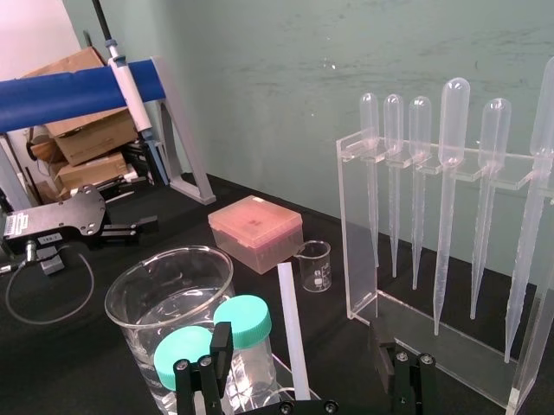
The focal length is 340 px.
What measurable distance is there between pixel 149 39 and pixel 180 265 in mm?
1397

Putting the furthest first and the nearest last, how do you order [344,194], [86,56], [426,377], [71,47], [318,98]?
[71,47] > [86,56] > [318,98] > [344,194] > [426,377]

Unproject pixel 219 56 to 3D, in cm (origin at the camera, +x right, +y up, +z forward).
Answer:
(-19.0, 48.9, 105.8)

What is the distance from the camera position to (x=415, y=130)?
22.4 cm

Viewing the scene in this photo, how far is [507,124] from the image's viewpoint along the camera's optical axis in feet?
0.598

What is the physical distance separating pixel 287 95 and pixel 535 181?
782 millimetres

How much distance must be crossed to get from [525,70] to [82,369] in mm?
691

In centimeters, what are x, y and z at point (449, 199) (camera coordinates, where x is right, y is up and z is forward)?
(11.1, 0.9, 22.3)

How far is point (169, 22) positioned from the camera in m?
1.208

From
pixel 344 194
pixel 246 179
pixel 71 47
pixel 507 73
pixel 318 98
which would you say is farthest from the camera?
pixel 71 47

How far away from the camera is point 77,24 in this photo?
6.718 feet

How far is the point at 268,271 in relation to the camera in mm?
449

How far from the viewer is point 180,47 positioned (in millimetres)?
1215

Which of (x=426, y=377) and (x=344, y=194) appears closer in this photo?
(x=426, y=377)

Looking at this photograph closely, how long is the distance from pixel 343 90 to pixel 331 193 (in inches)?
10.95

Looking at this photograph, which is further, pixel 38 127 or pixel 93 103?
pixel 38 127

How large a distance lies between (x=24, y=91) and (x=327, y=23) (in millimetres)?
570

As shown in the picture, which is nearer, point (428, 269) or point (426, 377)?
point (426, 377)

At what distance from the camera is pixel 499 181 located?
0.635 feet

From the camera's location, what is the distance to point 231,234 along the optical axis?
0.456 meters

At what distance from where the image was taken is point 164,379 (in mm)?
179

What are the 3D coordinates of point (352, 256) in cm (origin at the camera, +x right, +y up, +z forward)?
(6.8, -4.1, 32.0)

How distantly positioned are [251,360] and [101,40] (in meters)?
2.174
